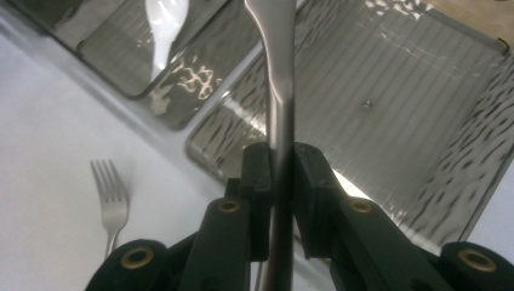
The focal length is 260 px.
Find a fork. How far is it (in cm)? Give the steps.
Location: (112, 190)
Edge pixels: (102, 208), (127, 204)
Apparent size = √((127 − 102)² + (208 − 204)²) = 25 px
Real size ≈ 2.3 cm
Depth = focal length × real size / apparent size = 260 × 2.3 / 25 = 23.9 cm
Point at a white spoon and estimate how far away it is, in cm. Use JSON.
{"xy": [163, 21], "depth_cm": 25.5}
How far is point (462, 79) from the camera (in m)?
0.237
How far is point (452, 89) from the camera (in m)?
0.235
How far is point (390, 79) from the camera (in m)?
0.241
